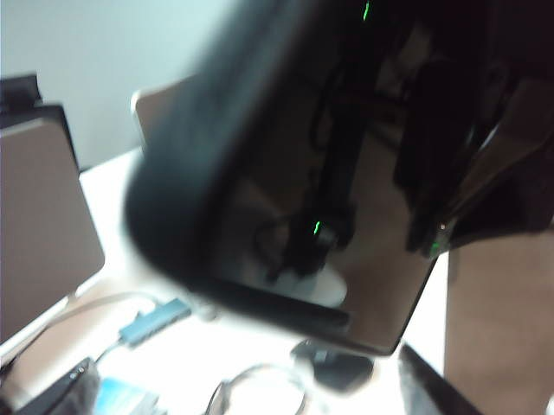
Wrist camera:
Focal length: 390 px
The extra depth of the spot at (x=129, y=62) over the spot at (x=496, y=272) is 0.41 meters.
